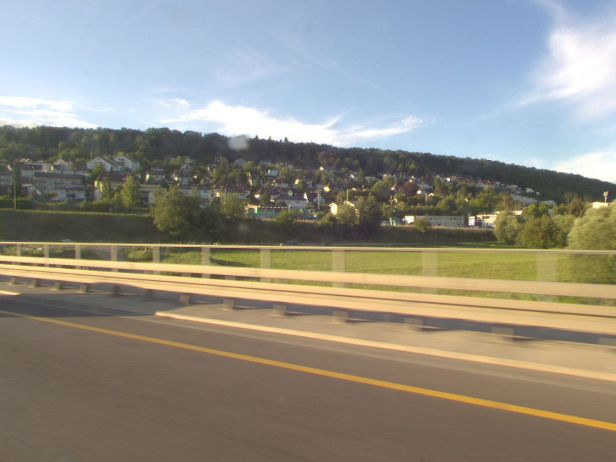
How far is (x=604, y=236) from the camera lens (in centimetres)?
3903

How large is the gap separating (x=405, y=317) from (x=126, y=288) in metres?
8.32

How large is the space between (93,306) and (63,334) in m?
3.05

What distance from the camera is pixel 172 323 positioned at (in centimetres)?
843

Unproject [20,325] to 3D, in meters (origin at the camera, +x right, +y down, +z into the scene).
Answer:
(-4.91, 1.57, 8.35)

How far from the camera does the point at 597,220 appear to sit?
4041cm

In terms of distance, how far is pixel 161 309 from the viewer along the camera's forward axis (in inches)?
378

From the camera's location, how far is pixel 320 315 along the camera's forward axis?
829cm

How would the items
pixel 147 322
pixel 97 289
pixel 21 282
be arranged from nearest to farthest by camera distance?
pixel 147 322, pixel 97 289, pixel 21 282

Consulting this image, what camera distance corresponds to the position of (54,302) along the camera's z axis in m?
11.5

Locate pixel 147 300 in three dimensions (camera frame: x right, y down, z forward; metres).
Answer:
(-3.61, 1.51, 10.76)

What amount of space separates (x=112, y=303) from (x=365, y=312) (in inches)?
226

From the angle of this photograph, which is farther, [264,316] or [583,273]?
[583,273]

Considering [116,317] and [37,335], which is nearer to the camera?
[37,335]

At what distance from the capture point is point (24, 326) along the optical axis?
8.27 m

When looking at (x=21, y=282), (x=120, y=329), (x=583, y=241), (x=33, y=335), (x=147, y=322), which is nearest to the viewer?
(x=33, y=335)

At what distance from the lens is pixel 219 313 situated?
896cm

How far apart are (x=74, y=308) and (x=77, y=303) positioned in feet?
2.64

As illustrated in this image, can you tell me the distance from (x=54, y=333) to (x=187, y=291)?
2.58m

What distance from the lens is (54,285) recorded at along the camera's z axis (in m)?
13.9

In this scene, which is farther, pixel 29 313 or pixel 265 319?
pixel 29 313

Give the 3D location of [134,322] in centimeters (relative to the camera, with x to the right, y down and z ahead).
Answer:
(-312, 159, 861)

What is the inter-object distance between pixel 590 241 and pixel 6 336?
45.9m
